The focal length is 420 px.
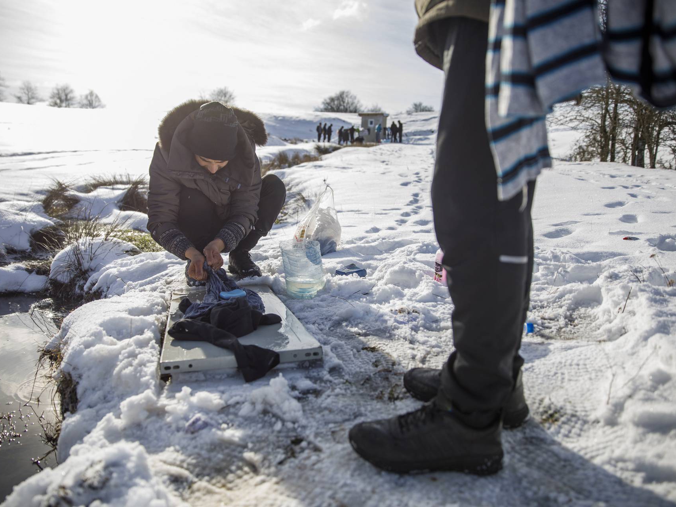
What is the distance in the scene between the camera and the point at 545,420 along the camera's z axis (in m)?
1.44

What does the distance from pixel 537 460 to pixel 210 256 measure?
1956 millimetres

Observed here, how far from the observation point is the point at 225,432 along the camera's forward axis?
1.43 meters

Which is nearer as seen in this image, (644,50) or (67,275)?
(644,50)

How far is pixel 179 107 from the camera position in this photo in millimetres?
2778

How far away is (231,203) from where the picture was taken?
2.96 metres

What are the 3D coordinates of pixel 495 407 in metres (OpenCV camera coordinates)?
(0.43, 0.42, 1.15)

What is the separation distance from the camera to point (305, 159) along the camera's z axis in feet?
44.5

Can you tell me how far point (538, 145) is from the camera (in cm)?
101

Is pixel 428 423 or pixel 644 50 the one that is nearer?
pixel 644 50

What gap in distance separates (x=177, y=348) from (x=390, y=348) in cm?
97

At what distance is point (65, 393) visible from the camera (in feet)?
6.36

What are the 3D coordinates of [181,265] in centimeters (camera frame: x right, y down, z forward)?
(-124, 10, 337)

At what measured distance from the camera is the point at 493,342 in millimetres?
1092

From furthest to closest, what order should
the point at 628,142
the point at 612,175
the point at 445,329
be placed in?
the point at 628,142 → the point at 612,175 → the point at 445,329

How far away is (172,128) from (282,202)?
0.99 m

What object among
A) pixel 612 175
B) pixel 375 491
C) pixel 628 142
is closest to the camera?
pixel 375 491

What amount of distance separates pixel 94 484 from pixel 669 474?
1510mm

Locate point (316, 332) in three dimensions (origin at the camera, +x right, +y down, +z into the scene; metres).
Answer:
(-0.11, 0.41, 2.23)

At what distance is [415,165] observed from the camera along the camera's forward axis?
1013cm

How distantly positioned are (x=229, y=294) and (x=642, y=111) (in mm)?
10931

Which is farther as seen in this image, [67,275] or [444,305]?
[67,275]

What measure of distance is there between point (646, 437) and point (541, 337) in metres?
0.83
